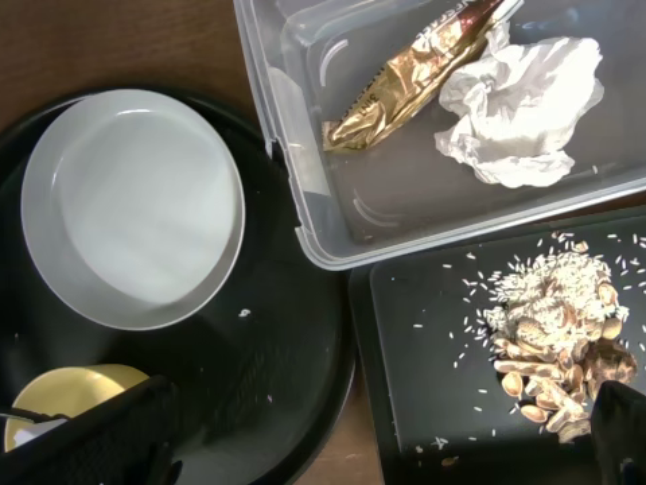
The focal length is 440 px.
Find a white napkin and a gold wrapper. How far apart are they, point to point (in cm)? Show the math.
White napkin: at (522, 93), depth ≈ 27.3 cm
Gold wrapper: at (447, 46), depth ≈ 30.3 cm
Offset across the image ≈ 6.1 cm
Depth offset = 30.3 − 27.3 = 3.0 cm
Total distance = √(offset across the image² + depth offset²) = √(6.1² + 3.0²) = 6.8 cm
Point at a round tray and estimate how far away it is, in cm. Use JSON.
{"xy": [256, 357], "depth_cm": 35.4}
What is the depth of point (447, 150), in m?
0.28
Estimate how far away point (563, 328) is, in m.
0.32
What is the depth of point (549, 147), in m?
0.28
